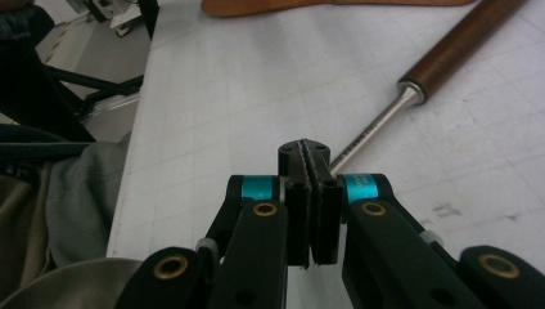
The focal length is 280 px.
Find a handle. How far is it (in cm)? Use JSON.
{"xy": [449, 54], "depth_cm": 13.1}
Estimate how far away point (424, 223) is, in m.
0.11
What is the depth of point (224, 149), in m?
0.16
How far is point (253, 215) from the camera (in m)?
0.07
